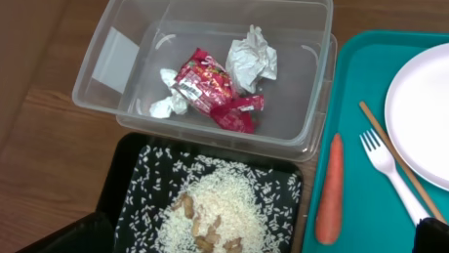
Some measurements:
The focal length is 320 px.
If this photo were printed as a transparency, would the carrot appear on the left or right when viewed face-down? left
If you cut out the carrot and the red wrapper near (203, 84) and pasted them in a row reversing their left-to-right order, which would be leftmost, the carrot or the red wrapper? the carrot
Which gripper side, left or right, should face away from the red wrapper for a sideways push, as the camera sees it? right
